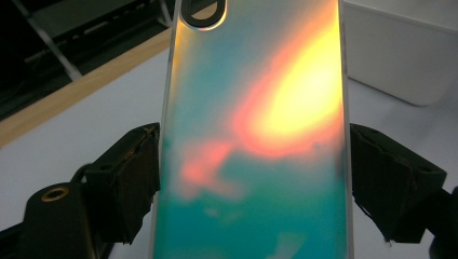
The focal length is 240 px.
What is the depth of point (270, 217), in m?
0.082
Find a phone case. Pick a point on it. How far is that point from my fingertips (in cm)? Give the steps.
Where the fingertips would meet: at (249, 145), depth ≈ 11.4 cm
Phone case: at (254, 124), depth ≈ 8.2 cm
Forward = object depth - fingertip depth = 8.2 - 11.4 = -3.2 cm
Right of the fingertips ≈ -0.1 cm
Down from the fingertips ≈ -0.9 cm
Distance = sqrt(forward^2 + right^2 + down^2) = sqrt((-3.2)^2 + (-0.1)^2 + (-0.9)^2) = 3.3 cm
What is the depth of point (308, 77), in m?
0.084
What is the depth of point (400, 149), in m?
0.071
